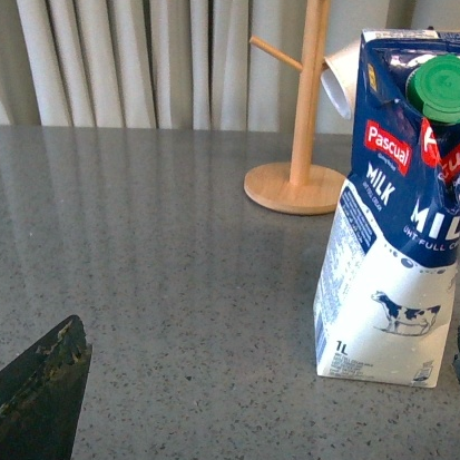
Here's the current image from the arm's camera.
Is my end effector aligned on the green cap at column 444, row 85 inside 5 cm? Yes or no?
No
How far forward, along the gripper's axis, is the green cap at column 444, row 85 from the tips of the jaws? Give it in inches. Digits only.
5.0
